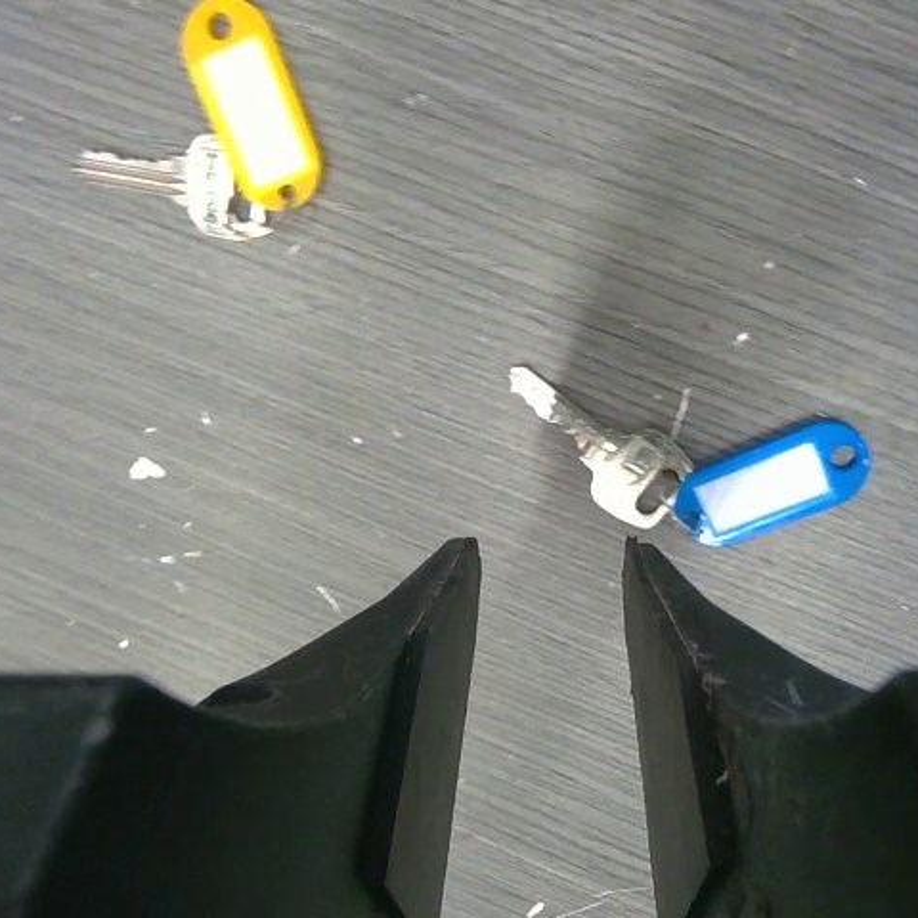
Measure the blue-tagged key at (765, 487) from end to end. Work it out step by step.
Actual size ≈ 4.7 cm
Endpoints: (682, 522), (867, 446)
Size in pixels = √((867 - 682)² + (522 - 446)²) = 200 px
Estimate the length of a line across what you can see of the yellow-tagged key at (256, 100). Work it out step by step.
Actual size ≈ 2.2 cm
Endpoints: (209, 119), (293, 86)
Size in pixels = √((293 - 209)² + (119 - 86)²) = 90 px
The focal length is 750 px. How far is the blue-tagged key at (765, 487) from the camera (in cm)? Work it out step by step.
Distance = focal length · actual size / size in pixels = 750 · 4.7 / 200 = 17.6 cm
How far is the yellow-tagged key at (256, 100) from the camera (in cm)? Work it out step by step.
Distance = focal length · actual size / size in pixels = 750 · 2.2 / 90 = 18.3 cm
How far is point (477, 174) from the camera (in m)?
0.175
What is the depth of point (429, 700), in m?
0.092
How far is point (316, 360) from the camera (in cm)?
19.6
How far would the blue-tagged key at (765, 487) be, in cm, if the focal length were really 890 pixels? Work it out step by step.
Distance = focal length · actual size / size in pixels = 890 · 4.7 / 200 = 20.9 cm
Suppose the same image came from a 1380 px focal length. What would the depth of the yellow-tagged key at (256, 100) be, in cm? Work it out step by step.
Distance = focal length · actual size / size in pixels = 1380 · 2.2 / 90 = 33.7 cm
